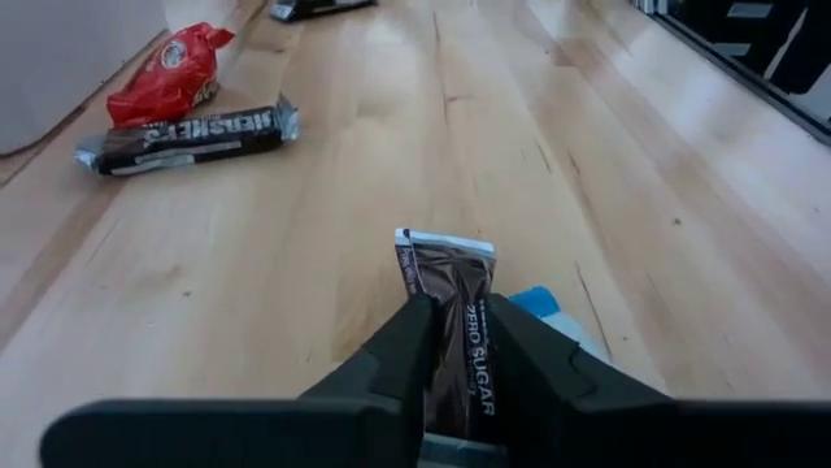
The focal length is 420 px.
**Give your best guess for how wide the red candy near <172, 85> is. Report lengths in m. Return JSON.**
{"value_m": 0.032}

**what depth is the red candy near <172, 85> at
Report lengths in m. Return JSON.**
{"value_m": 0.182}

